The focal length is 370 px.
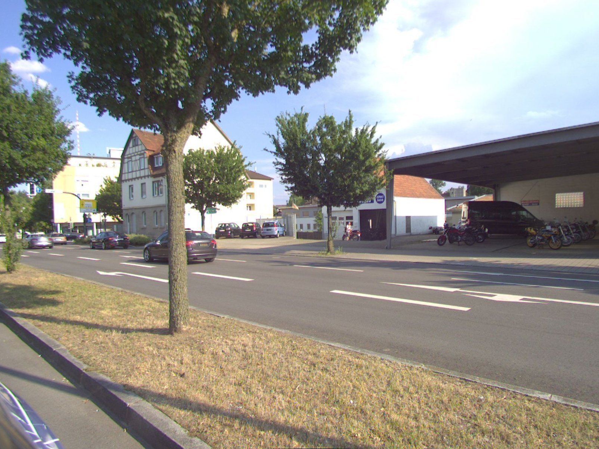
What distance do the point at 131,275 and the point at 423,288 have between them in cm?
916

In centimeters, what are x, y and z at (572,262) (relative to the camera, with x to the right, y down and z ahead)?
(968, 130, 1279)

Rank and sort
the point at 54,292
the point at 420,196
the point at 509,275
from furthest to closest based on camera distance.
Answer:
1. the point at 420,196
2. the point at 509,275
3. the point at 54,292

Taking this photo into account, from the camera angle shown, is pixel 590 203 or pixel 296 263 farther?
pixel 590 203

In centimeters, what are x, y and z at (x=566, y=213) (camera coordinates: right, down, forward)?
(2277, -96, 3072)

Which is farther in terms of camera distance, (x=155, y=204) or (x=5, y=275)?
(x=155, y=204)

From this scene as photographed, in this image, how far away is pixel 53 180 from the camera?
1306 cm

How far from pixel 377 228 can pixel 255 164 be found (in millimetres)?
15228

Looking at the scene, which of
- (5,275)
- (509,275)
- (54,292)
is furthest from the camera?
(5,275)

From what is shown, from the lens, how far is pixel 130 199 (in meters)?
42.7

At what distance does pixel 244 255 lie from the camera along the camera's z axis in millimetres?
21432

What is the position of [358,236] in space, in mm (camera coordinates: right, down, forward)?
(5101, 1040, 32252)

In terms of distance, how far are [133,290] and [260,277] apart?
3565 mm

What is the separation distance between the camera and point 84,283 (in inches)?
388

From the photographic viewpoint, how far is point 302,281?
404 inches

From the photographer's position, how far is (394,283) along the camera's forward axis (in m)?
9.58

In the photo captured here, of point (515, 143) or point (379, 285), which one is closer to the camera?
point (379, 285)

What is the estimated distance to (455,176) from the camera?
25732mm

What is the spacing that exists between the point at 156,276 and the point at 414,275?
798cm

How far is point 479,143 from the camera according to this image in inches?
668

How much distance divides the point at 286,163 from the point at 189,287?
11.6m

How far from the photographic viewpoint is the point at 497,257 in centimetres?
1480

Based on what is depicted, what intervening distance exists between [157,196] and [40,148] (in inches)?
1097
